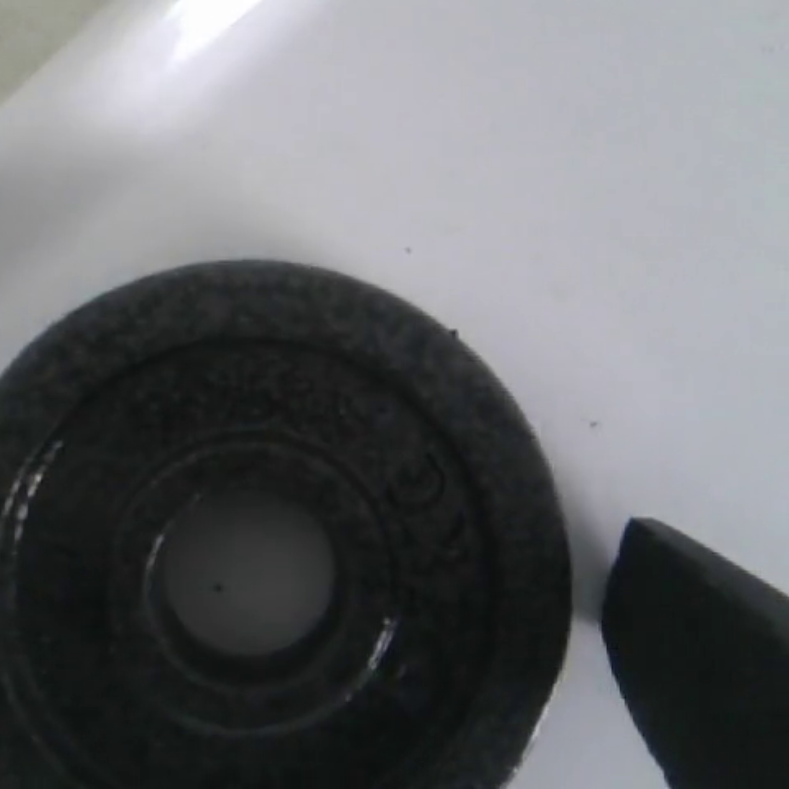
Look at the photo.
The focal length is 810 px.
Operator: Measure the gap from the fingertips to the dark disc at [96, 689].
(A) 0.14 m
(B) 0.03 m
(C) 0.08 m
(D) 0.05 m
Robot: (B)
